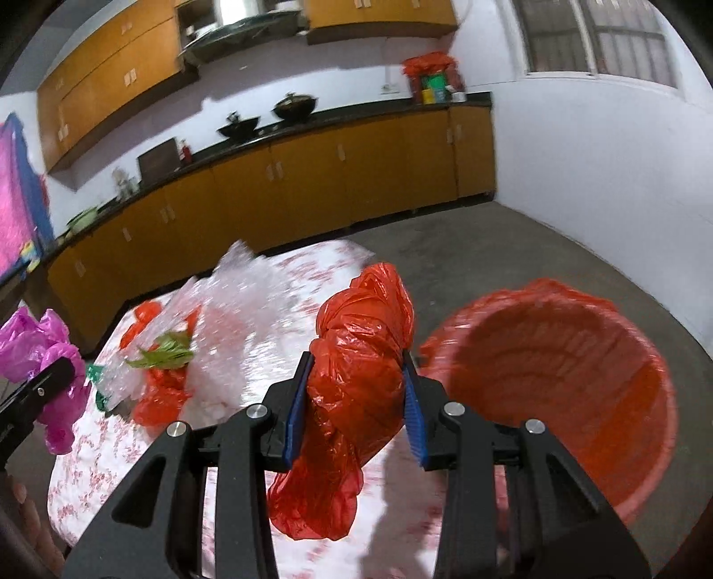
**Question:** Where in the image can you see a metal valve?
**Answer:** There isn't a metal valve in this view.

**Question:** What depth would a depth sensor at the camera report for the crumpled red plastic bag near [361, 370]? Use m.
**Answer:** Estimated at 0.1 meters.

